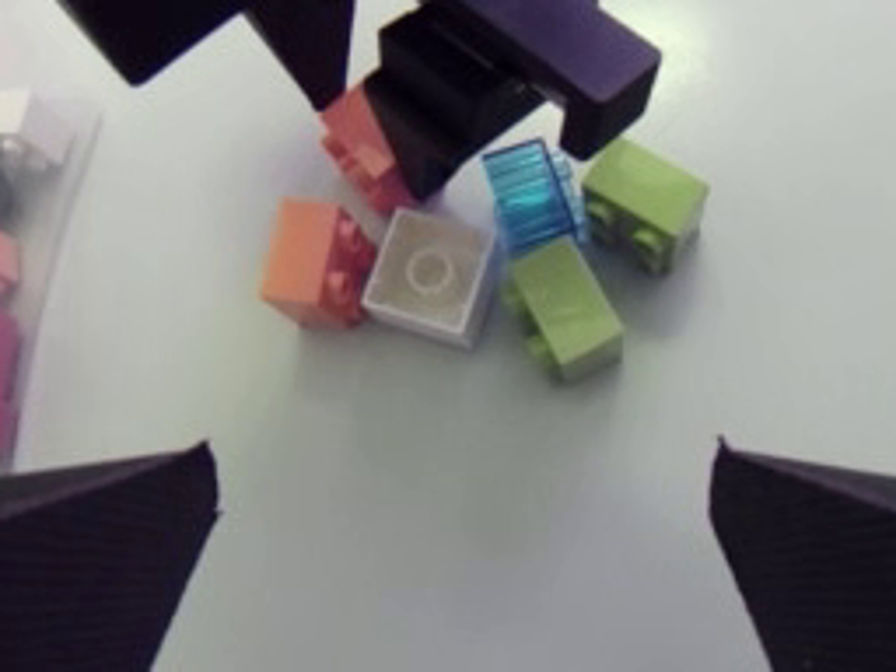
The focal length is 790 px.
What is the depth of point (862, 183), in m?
0.234
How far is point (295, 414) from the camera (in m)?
0.244
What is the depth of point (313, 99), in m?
0.253
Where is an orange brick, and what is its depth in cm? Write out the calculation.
Position in the image: (320, 250)
Endpoints: (307, 323), (331, 203)
Size in pixels = sqrt((331 - 307)**2 + (323 - 203)**2) = 122 px
Actual size ~ 3.6 cm
Distance = focal length * actual size / size in pixels = 790 * 3.6 / 122 = 23.3 cm
